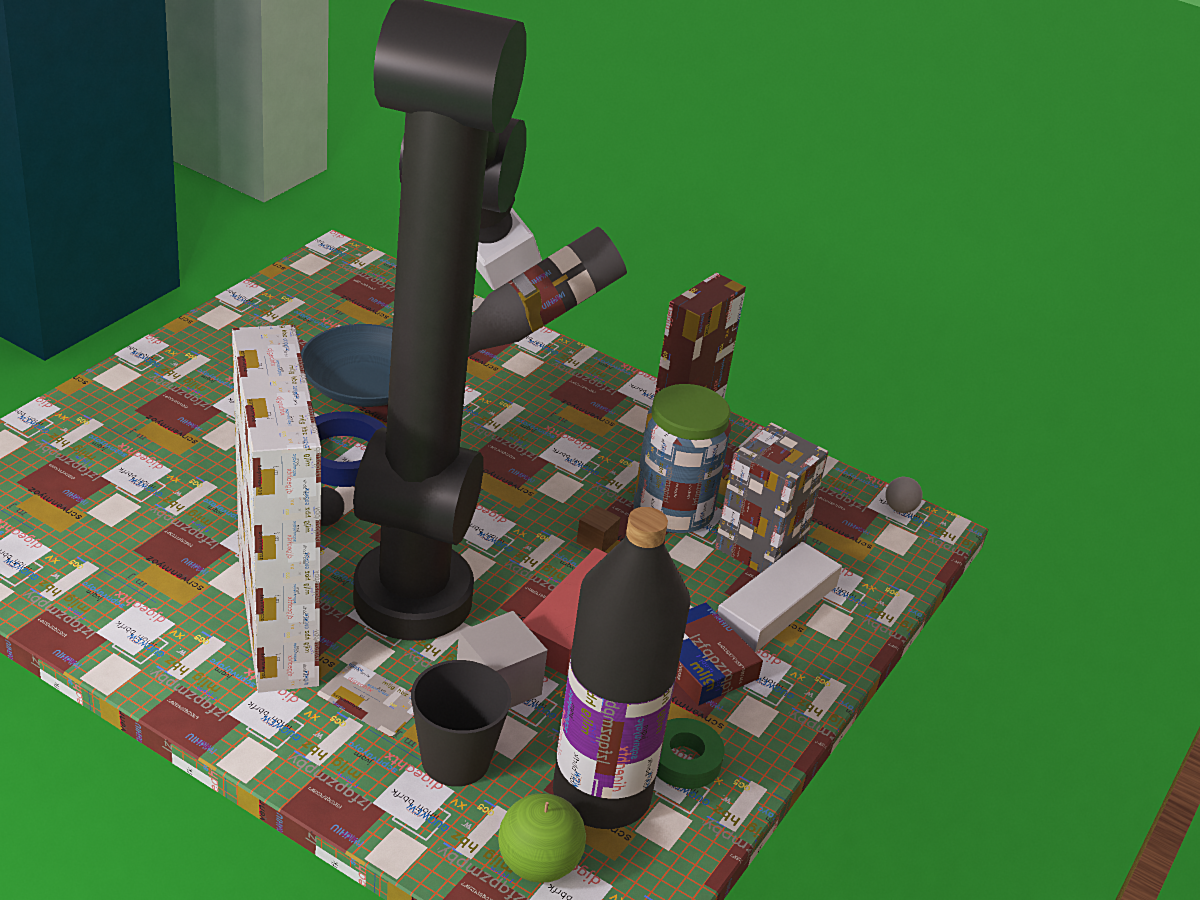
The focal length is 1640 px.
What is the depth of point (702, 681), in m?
1.52
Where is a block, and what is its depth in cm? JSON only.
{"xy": [507, 654], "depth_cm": 147.2}
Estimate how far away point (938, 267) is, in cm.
393.6
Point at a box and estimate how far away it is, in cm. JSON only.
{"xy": [278, 505], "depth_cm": 135.1}
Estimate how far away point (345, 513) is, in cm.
168.8
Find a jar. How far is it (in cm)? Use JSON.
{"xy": [683, 455], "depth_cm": 165.2}
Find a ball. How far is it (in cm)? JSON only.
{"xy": [903, 494], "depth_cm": 176.6}
